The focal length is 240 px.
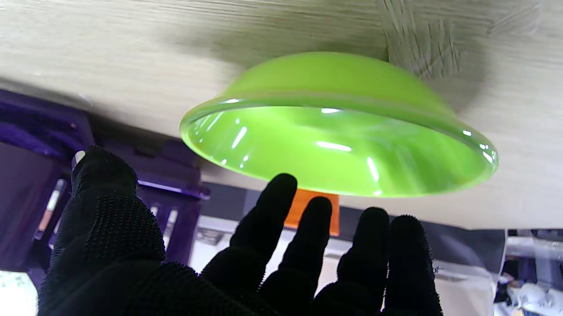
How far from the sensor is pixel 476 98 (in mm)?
130

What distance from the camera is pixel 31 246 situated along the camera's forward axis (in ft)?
0.744

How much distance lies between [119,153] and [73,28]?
179mm

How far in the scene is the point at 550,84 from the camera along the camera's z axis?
112mm

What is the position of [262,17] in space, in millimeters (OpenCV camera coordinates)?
(-8, -60, 105)

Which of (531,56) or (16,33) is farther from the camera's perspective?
(16,33)

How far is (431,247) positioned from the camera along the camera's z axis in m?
0.686

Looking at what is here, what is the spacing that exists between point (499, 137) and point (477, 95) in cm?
6.0

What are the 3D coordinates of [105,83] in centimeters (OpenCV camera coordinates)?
(-14.2, -6.0, 19.1)

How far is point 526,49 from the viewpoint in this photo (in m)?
0.097

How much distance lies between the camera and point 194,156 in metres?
0.320

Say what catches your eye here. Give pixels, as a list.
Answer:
- green bowl (338, 143)

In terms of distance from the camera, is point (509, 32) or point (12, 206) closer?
point (509, 32)

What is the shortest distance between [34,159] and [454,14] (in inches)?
12.86

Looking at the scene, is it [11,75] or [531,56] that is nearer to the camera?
[531,56]

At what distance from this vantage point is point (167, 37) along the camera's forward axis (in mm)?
127

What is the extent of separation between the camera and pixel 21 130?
0.268m

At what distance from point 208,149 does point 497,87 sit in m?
0.156
